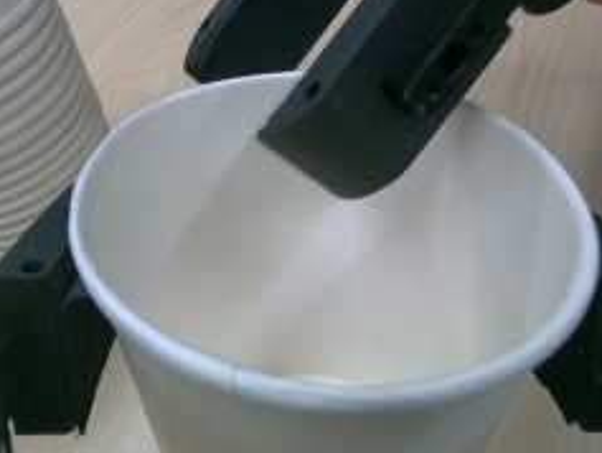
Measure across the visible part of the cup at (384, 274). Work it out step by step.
Real span ≈ 5.9 cm
Opposite edges: (82, 274), (595, 274)
Apparent span = 595 - 82 = 513 px
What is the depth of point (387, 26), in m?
0.08
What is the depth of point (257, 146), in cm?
9.8
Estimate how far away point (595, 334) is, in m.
0.07
